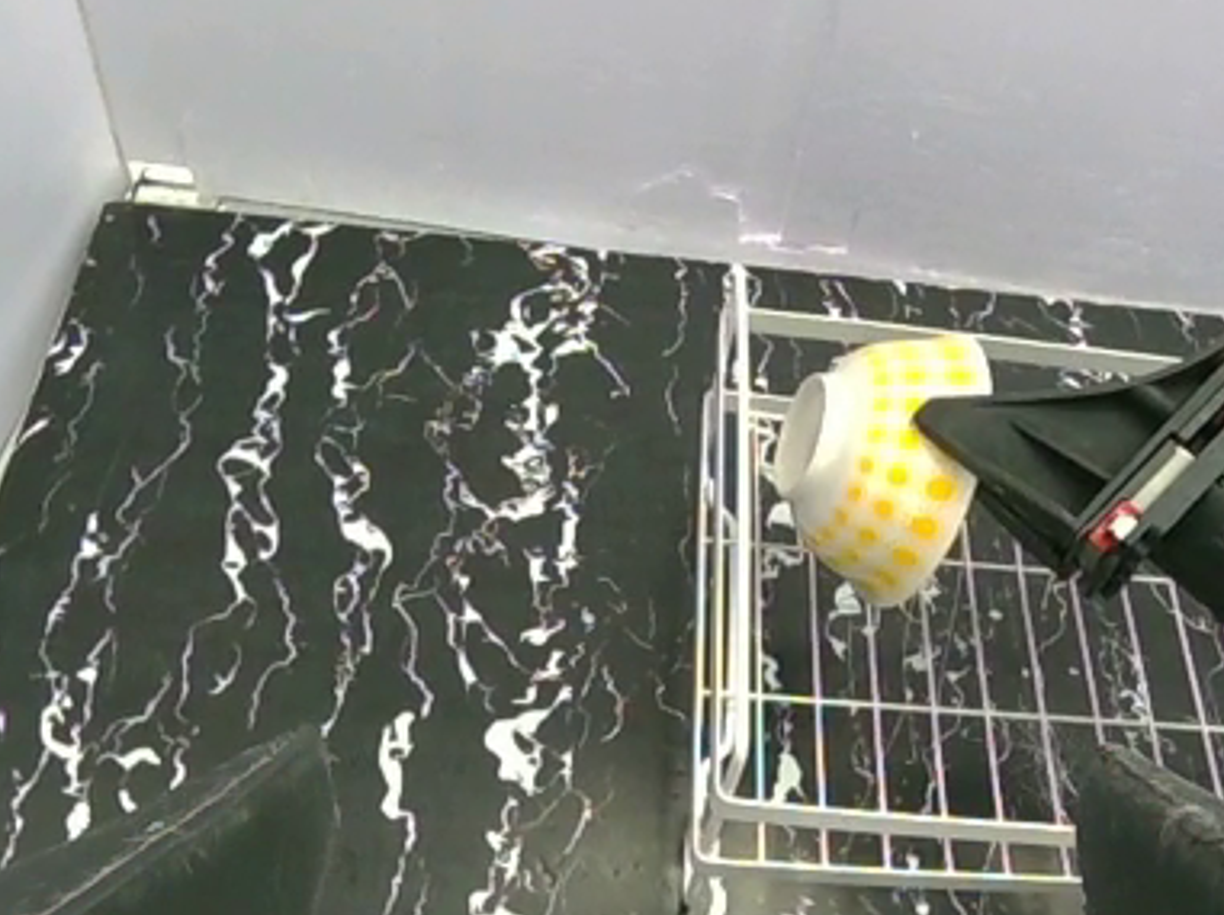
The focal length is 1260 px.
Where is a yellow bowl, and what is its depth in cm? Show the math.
Pixel: (878, 496)
Edge pixels: (856, 588), (893, 341)
Apparent size = sqrt((893 - 856)^2 + (588 - 341)^2) = 250 px
Actual size ≈ 10.0 cm
Depth = focal length * actual size / apparent size = 1260 * 10.0 / 250 = 50.4 cm
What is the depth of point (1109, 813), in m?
0.14
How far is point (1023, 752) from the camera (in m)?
0.61
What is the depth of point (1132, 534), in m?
0.44
